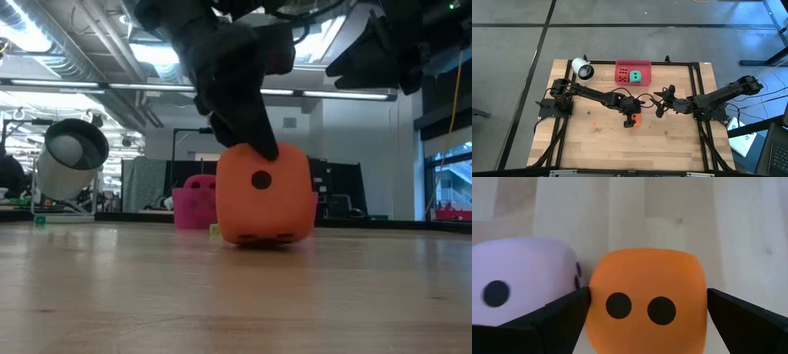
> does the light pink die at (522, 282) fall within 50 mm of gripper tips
no
